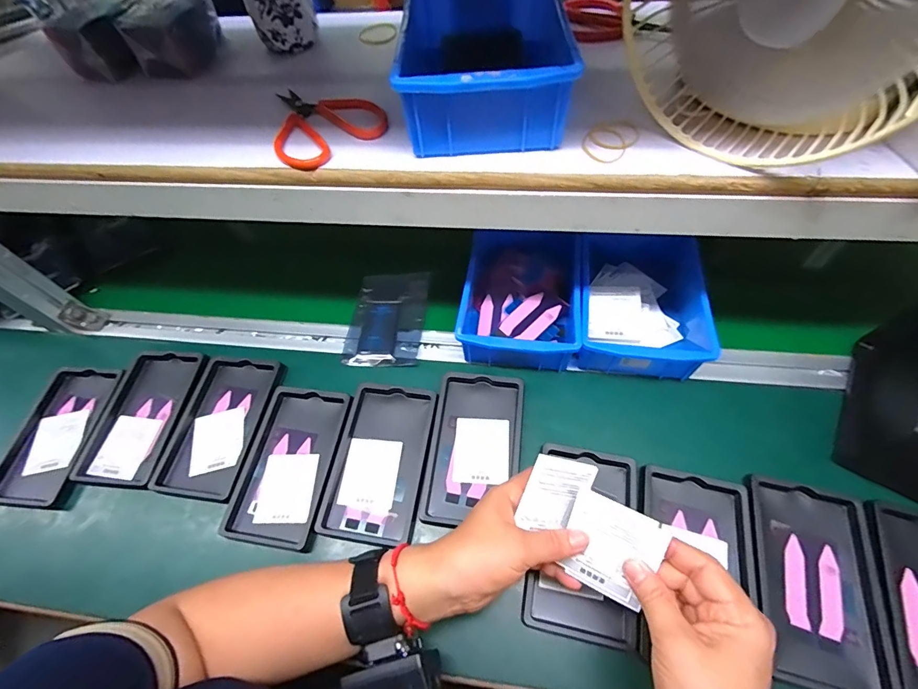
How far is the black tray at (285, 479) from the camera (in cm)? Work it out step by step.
Opposite edges: (305, 390), (263, 545)
True size ≈ 17.1 cm
Apparent size = √((305 − 263)² + (545 − 390)²) = 161 px
Focal length ≈ 420 px
Distance = focal length × true size / apparent size = 420 × 17.1 / 161 = 44.6 cm
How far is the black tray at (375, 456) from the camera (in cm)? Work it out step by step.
Opposite edges: (390, 386), (361, 543)
True size ≈ 16.7 cm
Apparent size = √((390 − 361)² + (543 − 386)²) = 160 px
Distance = focal length × true size / apparent size = 420 × 16.7 / 160 = 43.8 cm
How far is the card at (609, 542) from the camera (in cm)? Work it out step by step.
Opposite edges: (567, 524), (659, 568)
True size ≈ 7.5 cm
Apparent size = √((659 − 567)² + (568 − 524)²) = 102 px
Distance = focal length × true size / apparent size = 420 × 7.5 / 102 = 30.9 cm
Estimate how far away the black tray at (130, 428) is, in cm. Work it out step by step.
Opposite edges: (173, 352), (105, 486)
True size ≈ 17.5 cm
Apparent size = √((173 − 105)² + (486 − 352)²) = 150 px
Distance = focal length × true size / apparent size = 420 × 17.5 / 150 = 49.0 cm
